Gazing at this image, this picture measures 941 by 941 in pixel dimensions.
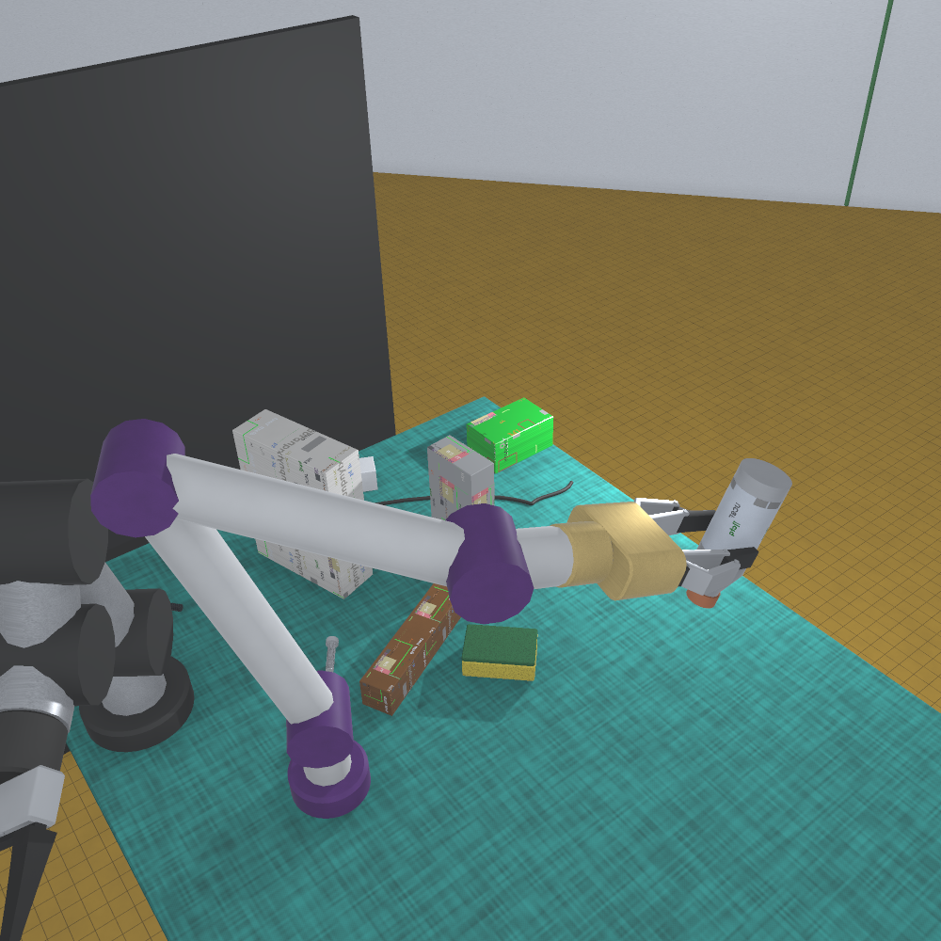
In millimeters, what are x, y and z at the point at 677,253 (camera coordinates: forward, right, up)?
(3581, 759, 798)

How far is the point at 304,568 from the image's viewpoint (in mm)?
1291

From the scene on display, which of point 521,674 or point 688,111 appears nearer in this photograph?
point 521,674

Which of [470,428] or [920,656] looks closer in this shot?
[470,428]

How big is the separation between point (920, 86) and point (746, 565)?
336.1 centimetres

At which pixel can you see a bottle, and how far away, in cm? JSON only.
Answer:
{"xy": [743, 515], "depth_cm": 88.1}

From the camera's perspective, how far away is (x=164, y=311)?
156.8cm

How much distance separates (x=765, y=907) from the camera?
928 mm

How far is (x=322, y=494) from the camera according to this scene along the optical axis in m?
0.760

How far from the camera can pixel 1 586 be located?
2.781ft

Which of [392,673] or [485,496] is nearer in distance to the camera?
[392,673]

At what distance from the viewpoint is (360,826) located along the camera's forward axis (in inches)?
39.65

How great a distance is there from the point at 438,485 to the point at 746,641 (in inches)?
16.92

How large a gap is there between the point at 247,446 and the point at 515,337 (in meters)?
1.989

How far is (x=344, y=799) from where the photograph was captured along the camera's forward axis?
100.0 cm

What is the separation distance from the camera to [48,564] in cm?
82.7

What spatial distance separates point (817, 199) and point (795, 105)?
38.6 cm

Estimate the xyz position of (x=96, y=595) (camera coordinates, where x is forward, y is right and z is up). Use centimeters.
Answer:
(93.2, -35.8, -11.9)

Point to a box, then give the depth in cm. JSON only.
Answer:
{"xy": [408, 651], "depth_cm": 114.1}
